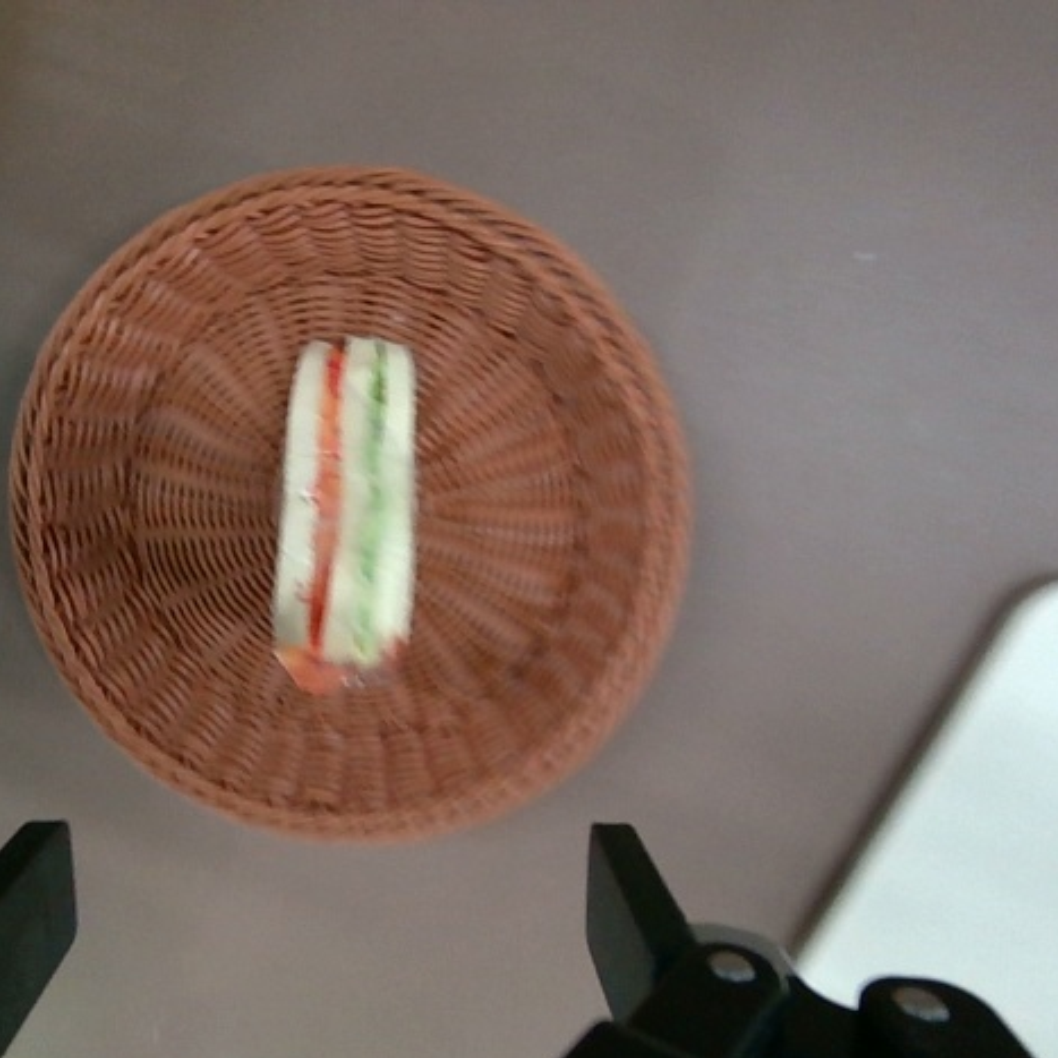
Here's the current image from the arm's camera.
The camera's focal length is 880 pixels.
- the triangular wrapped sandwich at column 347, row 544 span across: 5.1 centimeters.
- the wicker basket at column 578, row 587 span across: 29.3 centimeters.
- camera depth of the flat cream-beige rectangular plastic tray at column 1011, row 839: 43.2 centimeters.
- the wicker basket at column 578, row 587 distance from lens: 41.1 centimeters.
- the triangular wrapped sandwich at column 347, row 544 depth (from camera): 33.0 centimeters.
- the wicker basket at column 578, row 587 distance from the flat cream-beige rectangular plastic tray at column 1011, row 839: 25.3 centimeters.
